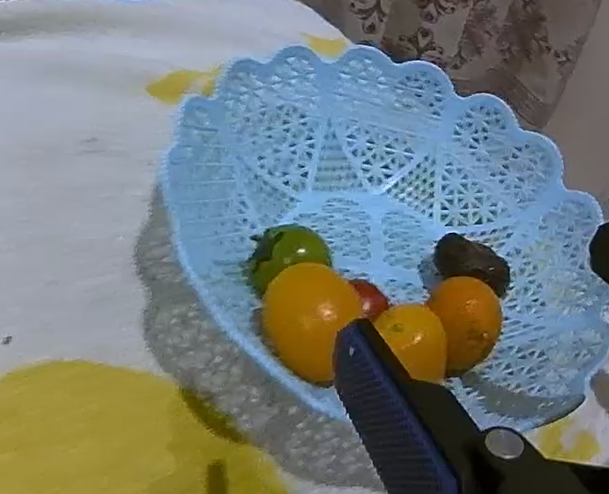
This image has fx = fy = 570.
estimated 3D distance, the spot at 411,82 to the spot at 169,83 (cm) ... 14
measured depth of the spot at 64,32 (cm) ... 33
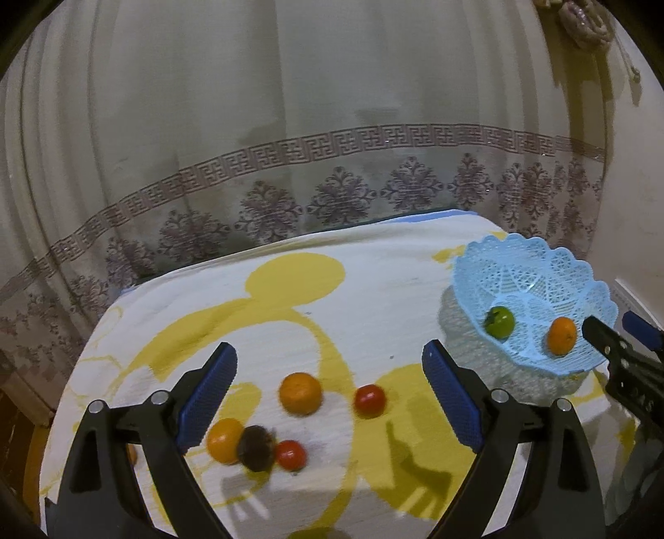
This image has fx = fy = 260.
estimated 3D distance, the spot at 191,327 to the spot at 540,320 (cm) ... 44
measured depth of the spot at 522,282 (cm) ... 27
